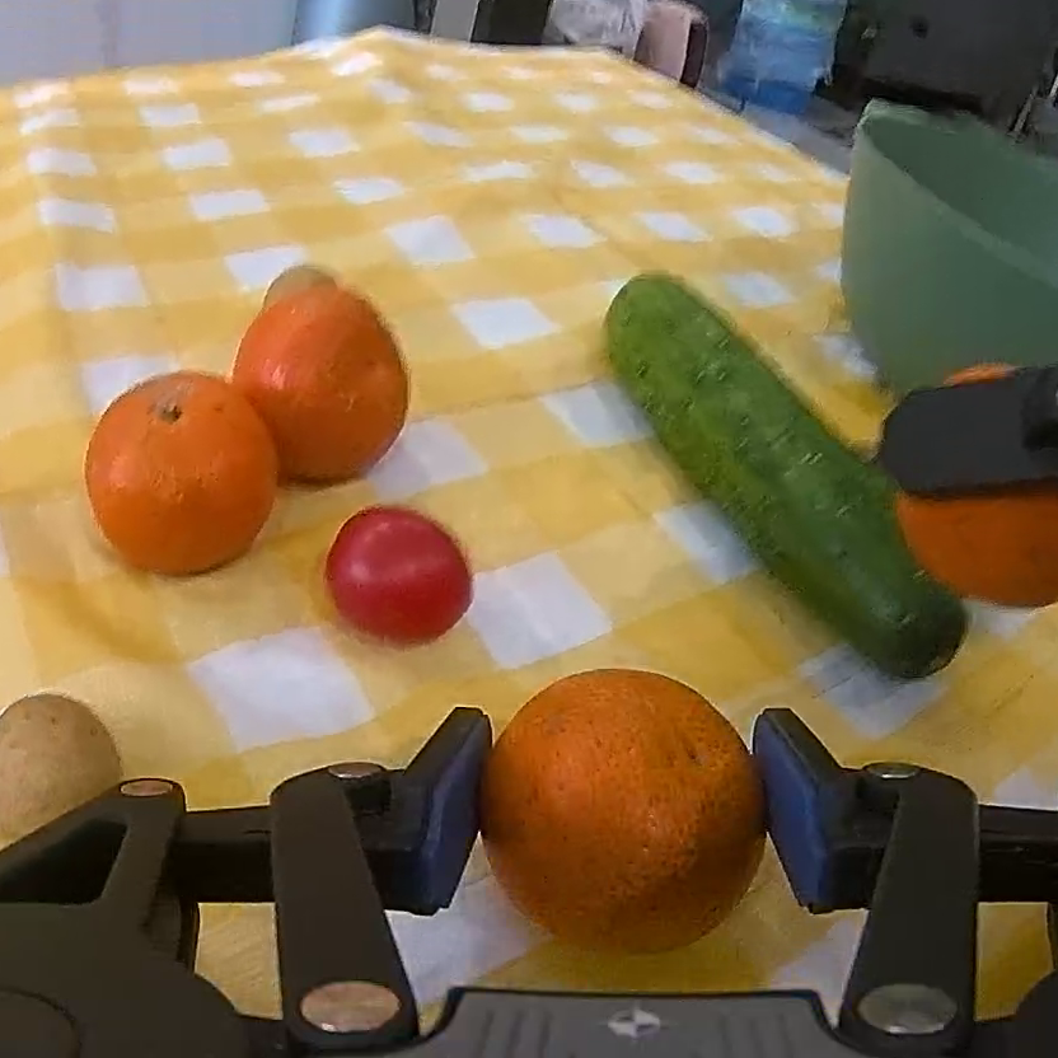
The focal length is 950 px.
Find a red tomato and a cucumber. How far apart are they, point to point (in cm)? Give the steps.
Red tomato: at (397, 574), depth ≈ 18.6 cm
Cucumber: at (776, 472), depth ≈ 23.1 cm
Difference in the image plane ≈ 8.5 cm
Depth difference = 23.1 − 18.6 = 4.5 cm
Total distance = √(difference in the image plane² + depth difference²) = √(8.5² + 4.5²) = 9.6 cm
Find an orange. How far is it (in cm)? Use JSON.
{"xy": [623, 809], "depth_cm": 11.8}
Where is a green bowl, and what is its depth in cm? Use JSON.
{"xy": [986, 268], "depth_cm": 26.4}
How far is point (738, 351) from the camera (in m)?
0.261
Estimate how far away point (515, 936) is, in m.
0.151
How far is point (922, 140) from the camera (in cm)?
37.6
